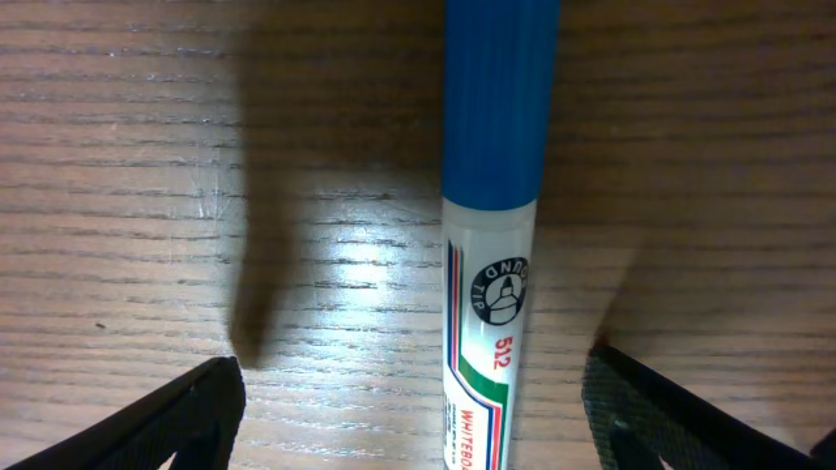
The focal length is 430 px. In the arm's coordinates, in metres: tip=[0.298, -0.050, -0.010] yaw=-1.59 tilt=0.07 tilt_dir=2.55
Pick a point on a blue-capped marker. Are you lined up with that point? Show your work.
Blue-capped marker: pixel (500, 30)
Going straight down, the gripper lands at: (414, 369)
Gap right in the picture ≈ 0.011 m
Gap up in the picture ≈ 0.073 m
Picture right, in the arm's axes = (cos(yaw), sin(yaw)) = (cos(-1.59), sin(-1.59)) = (-0.019, -1.000)
Picture up, in the arm's axes = (-sin(yaw), cos(yaw)) = (1.000, -0.019)
Move = gap right × picture right + gap up × picture up = 0.011 × (-0.019, -1.000) + 0.073 × (1.000, -0.019) = (0.073, -0.012) m
New position = tip + move = (0.298, -0.050) + (0.073, -0.012) = (0.371, -0.062) m
Length of the move = √(0.073² + (-0.012)²) = 0.074 m
Lined up (within 0.02 m)? 0.074 ≥ 0.02, so no
